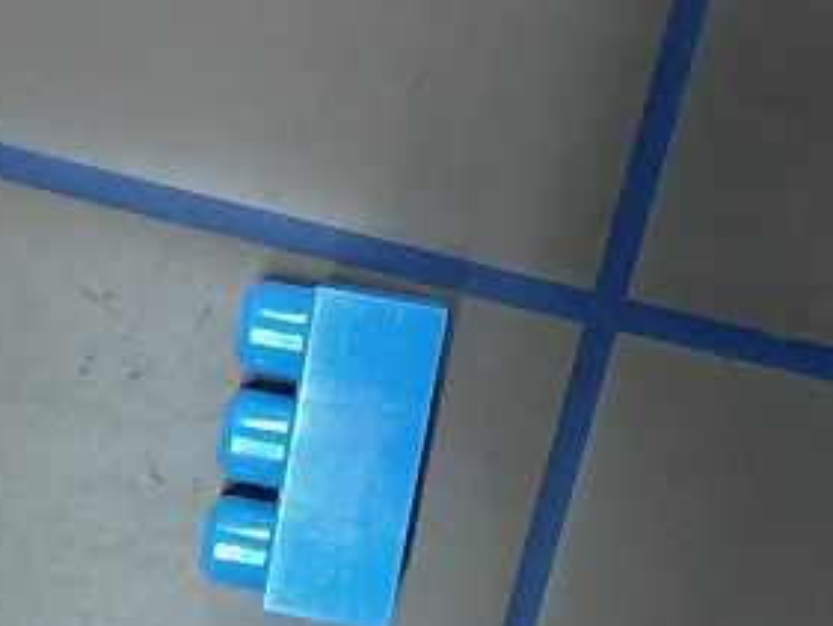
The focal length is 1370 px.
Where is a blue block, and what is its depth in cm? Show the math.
Location: (336, 443)
Edges: (291, 615), (349, 291)
Size in the image = √((349 - 291)² + (615 - 291)²) = 329 px
Actual size ≈ 9.5 cm
Depth = focal length × actual size / size in the image = 1370 × 9.5 / 329 = 39.6 cm
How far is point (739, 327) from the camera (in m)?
0.42
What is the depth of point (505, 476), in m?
0.42
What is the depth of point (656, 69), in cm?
40.2
